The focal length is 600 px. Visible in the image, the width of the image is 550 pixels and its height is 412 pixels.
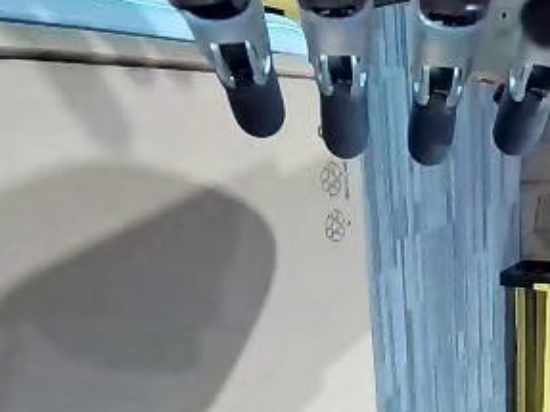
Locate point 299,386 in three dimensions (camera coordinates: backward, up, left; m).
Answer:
(-0.376, -0.116, -0.015)

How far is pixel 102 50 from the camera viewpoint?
11.12 inches

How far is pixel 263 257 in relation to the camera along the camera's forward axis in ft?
1.150

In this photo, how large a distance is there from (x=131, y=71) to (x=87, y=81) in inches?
0.87

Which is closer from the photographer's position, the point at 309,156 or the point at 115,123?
the point at 115,123

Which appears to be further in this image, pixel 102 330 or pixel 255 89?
pixel 102 330

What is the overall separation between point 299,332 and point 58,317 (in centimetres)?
15.8

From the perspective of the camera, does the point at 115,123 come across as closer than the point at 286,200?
Yes

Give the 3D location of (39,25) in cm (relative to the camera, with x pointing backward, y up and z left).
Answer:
(-26.9, 6.8, 8.9)

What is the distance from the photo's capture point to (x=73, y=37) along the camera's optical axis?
0.908ft

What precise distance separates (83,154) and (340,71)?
0.156 m

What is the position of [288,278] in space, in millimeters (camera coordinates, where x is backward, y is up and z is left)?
(-367, -45, -8)

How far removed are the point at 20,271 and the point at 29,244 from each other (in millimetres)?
11

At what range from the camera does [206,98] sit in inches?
12.52

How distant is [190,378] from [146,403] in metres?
0.028

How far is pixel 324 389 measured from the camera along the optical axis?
1.291 ft

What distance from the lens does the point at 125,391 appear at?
28.2 centimetres

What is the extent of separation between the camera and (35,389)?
252 millimetres

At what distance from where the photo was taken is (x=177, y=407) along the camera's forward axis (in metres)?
0.305

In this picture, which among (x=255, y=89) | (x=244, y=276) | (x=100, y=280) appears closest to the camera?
(x=255, y=89)

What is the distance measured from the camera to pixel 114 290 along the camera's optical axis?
0.279 m

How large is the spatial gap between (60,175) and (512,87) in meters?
0.192

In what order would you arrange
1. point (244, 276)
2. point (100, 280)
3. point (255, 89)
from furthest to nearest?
point (244, 276), point (100, 280), point (255, 89)
